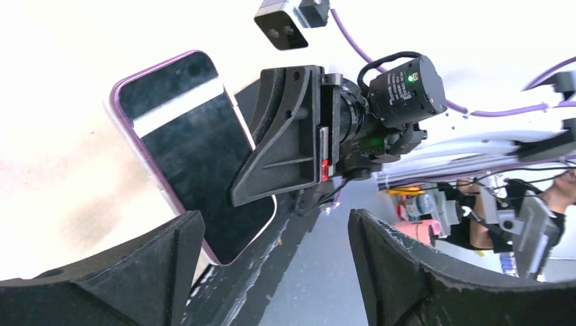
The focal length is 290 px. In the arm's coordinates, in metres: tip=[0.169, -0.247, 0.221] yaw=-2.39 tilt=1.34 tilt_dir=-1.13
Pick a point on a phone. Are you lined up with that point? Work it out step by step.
Phone: at (194, 149)
Where the gripper would land if lowered straight down: (101, 240)
Error right in the picture ≈ -0.014 m, ignoring height (the point only appears right of the landing spot because of the viewpoint)
Error up in the picture ≈ 0.047 m
Picture right, in the arm's axes = (cos(yaw), sin(yaw)) = (cos(-2.39), sin(-2.39)) = (-0.731, -0.683)
Picture up, in the arm's axes = (-sin(yaw), cos(yaw)) = (0.683, -0.731)
Move = error right * picture right + error up * picture up = -0.014 * (-0.731, -0.683) + 0.047 * (0.683, -0.731) = (0.042, -0.025) m
Target = tip + move = (0.169, -0.247) + (0.042, -0.025) = (0.211, -0.272) m
Distance to move = sqrt(0.042^2 + (-0.025)^2) = 0.049 m
Lined up (within 0.02 m)? 0.049 >= 0.02, so no
